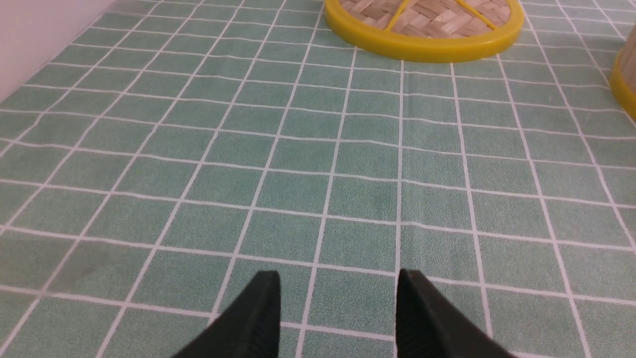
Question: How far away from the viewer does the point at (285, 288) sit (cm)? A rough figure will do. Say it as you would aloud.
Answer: twenty-four centimetres

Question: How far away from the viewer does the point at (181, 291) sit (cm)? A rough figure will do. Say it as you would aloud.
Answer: twenty-four centimetres

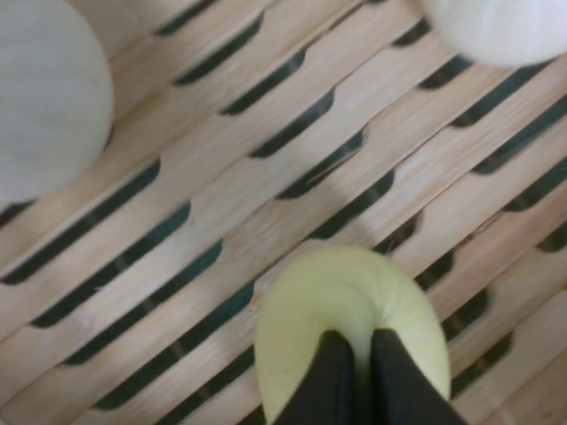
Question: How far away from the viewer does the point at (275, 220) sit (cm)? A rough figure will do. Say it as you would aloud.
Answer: sixteen centimetres

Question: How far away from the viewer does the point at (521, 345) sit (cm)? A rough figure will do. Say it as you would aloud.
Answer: sixteen centimetres

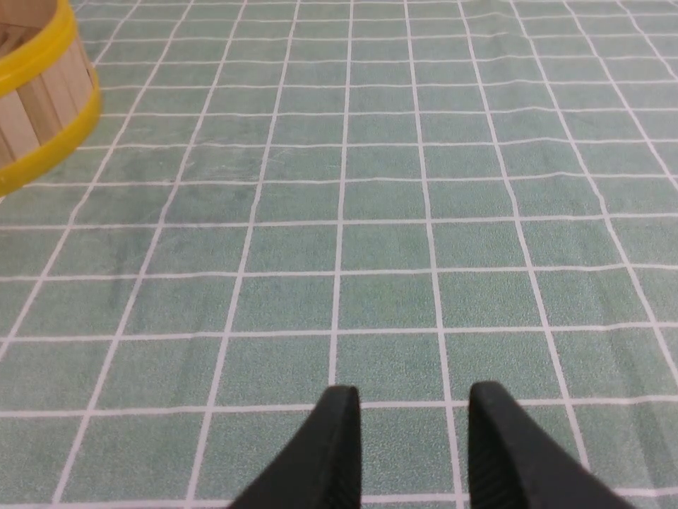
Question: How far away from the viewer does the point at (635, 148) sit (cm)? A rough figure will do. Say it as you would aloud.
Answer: thirty-nine centimetres

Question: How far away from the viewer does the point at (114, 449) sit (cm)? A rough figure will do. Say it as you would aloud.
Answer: twenty-five centimetres

